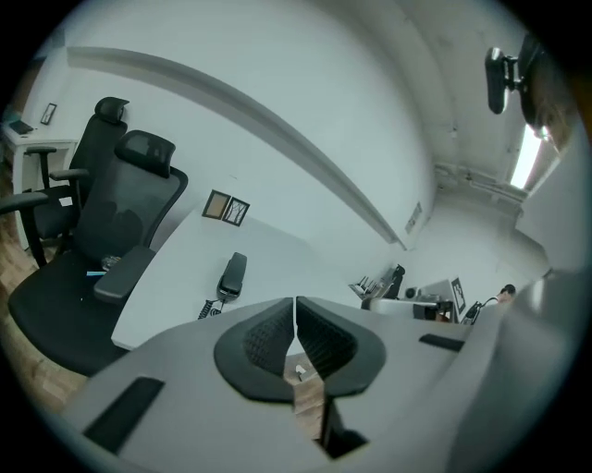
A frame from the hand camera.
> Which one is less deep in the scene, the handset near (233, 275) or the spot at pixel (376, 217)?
It looks like the handset near (233, 275) is nearer.
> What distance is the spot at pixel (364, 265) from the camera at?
Estimated at 2.07 m.
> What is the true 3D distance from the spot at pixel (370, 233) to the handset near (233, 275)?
approx 1.87 m
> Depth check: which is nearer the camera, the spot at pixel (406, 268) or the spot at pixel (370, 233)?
The spot at pixel (370, 233) is closer to the camera.
